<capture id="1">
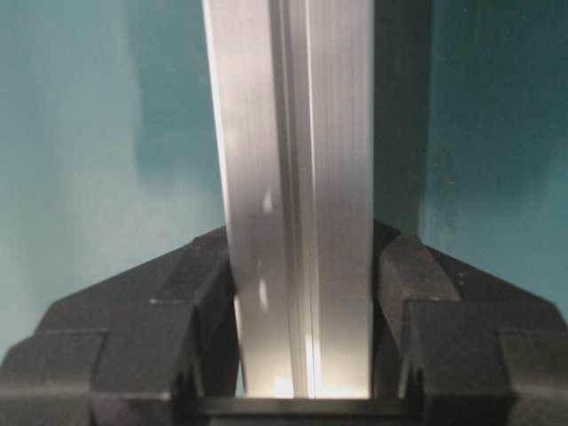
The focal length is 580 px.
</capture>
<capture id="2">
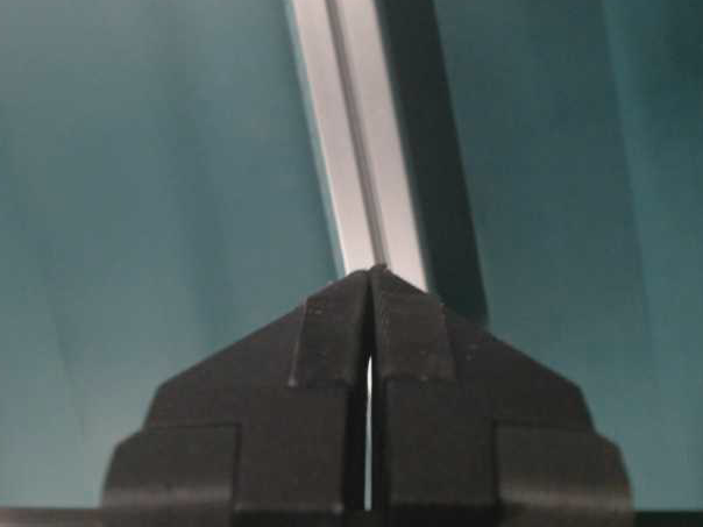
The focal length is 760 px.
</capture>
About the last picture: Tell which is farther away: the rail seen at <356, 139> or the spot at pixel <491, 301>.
spot at pixel <491, 301>
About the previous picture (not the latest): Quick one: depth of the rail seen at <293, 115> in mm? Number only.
113
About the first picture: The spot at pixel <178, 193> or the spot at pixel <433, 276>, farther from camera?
spot at pixel <178, 193>
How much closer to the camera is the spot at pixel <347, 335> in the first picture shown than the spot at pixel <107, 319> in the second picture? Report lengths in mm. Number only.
230
